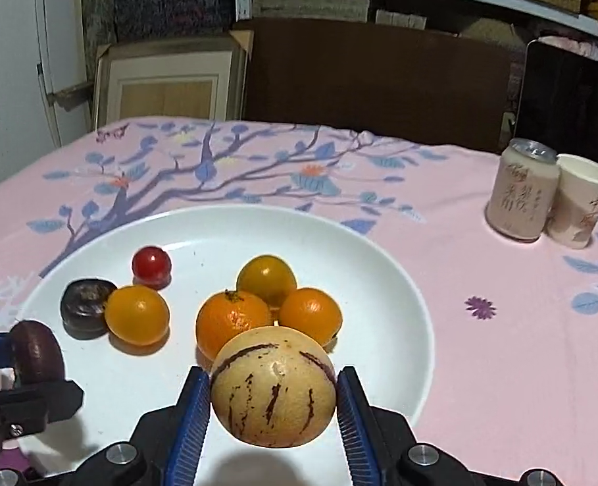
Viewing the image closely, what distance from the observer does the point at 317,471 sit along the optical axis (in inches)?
6.56

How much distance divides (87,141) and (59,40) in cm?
105.2

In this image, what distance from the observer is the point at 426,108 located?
116.9cm

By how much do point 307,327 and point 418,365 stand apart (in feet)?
0.21

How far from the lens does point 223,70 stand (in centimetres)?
124.6

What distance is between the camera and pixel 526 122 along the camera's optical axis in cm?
101.3

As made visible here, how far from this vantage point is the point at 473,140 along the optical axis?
1.16 metres

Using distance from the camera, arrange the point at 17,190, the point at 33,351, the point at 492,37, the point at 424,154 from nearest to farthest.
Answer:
1. the point at 33,351
2. the point at 17,190
3. the point at 424,154
4. the point at 492,37

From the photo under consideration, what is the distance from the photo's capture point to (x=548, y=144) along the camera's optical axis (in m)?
1.01

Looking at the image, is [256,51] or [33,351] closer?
[33,351]

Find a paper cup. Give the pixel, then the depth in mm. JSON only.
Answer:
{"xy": [581, 209], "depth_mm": 338}

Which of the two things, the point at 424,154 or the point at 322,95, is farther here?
the point at 322,95

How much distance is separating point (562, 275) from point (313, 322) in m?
0.26

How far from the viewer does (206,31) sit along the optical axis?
52.58 inches

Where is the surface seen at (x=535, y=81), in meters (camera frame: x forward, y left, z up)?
(0.948, -0.676, 0.471)

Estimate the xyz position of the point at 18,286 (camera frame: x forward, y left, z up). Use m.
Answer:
(0.285, 0.240, -0.033)

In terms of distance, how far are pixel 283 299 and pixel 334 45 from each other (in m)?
1.14

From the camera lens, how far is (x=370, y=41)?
1135 mm

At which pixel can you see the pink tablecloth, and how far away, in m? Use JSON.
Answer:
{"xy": [535, 354], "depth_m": 0.245}

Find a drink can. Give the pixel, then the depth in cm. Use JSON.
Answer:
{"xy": [520, 197], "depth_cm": 35.0}
